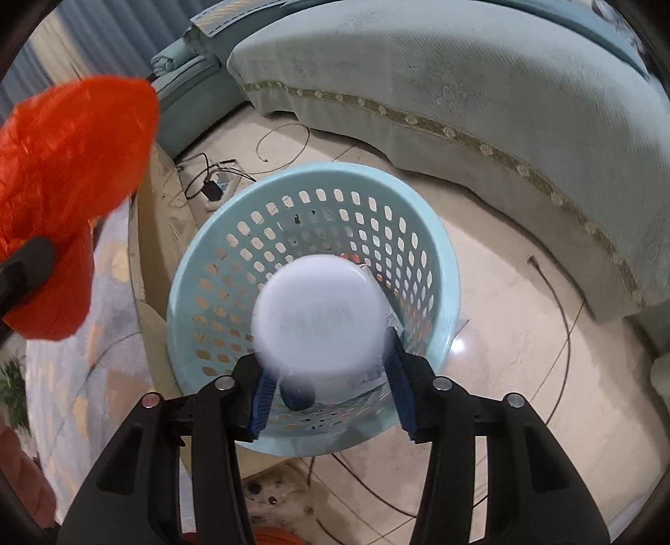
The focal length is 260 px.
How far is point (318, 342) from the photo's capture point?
92 mm

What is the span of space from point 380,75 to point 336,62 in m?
0.13

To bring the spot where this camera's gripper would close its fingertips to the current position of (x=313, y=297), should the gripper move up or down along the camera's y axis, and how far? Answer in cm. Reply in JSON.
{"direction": "up", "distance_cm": 2.7}

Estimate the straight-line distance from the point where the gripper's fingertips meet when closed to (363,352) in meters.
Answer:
0.04

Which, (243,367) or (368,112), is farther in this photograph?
(368,112)

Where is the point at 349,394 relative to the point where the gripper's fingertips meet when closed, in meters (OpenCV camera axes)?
(0.015, 0.093, 0.124)

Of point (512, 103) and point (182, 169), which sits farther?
point (182, 169)

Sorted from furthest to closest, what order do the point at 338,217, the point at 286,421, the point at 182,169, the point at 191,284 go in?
the point at 182,169 > the point at 338,217 > the point at 191,284 > the point at 286,421

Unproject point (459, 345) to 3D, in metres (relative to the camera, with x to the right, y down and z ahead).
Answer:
(0.234, 0.136, 0.430)

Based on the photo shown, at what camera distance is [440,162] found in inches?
19.19

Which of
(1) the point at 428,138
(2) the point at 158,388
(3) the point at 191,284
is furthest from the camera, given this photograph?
(1) the point at 428,138

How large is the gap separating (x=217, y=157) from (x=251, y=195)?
0.92 m

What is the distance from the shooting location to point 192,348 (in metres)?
0.22

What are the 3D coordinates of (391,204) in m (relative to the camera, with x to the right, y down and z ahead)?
(0.052, -0.062, 0.228)

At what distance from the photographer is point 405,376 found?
8.3 cm

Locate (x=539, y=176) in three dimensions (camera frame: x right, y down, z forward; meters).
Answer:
(0.346, -0.162, 0.312)

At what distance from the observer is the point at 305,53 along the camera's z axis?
479 millimetres

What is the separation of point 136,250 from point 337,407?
0.29 metres

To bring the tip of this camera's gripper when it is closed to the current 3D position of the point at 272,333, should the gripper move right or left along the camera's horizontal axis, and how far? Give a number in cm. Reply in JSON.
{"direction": "left", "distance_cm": 2.5}

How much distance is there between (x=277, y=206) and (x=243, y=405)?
0.25 metres

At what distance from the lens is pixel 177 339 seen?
204mm

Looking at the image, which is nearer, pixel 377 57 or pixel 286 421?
pixel 286 421

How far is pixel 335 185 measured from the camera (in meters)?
0.26

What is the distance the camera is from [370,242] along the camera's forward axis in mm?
312

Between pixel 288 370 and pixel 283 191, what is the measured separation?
0.23 m

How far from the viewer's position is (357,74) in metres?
0.44

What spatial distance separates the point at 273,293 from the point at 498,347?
0.47 metres
